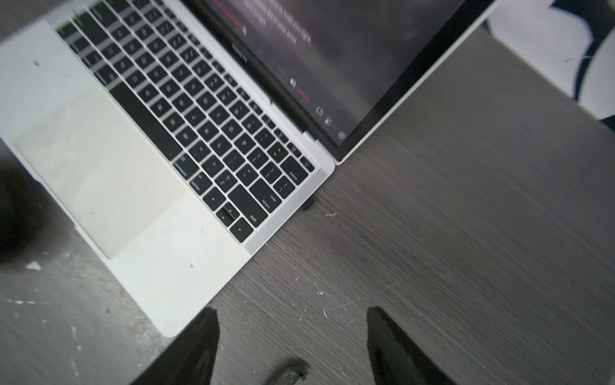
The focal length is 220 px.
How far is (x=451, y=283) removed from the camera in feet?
0.747

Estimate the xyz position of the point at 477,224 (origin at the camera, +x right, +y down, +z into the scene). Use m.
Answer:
(0.205, 0.031, 0.242)

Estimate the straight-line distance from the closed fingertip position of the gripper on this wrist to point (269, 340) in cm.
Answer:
13.1

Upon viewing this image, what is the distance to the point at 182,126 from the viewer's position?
214 millimetres

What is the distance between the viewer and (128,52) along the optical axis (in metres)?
0.219

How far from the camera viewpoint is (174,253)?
0.195 m

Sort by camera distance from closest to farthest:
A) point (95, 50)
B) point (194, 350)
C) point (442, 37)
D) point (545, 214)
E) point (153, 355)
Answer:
point (194, 350) → point (442, 37) → point (153, 355) → point (95, 50) → point (545, 214)

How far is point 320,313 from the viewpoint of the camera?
20.8 centimetres

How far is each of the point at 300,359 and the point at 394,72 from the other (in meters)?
0.231

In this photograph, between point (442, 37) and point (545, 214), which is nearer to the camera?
point (442, 37)

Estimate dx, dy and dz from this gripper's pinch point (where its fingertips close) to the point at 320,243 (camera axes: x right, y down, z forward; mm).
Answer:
(24, -4, 123)

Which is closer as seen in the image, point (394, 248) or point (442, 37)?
point (442, 37)

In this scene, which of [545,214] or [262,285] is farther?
[545,214]

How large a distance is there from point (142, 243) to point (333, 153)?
192 mm

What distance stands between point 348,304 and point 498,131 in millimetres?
270

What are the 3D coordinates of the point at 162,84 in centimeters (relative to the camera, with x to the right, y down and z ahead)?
(-13.5, -10.3, 21.7)

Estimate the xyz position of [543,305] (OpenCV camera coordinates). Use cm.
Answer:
(27.2, 11.3, 23.6)

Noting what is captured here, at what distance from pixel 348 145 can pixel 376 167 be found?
2.55 inches

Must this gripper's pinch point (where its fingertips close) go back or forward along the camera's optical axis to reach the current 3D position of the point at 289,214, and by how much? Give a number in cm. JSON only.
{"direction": "forward", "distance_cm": 11.7}

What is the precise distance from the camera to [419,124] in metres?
0.253

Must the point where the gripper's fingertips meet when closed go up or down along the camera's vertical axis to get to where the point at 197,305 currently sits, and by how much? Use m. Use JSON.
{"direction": "down", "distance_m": 0.041}

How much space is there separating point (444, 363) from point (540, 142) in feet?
0.906

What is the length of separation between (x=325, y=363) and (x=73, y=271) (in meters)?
0.241

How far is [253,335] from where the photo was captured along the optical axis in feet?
0.651

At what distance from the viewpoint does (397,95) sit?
0.459 ft

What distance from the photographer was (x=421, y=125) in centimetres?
25.3

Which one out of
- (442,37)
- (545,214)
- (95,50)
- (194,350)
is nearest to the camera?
(194,350)
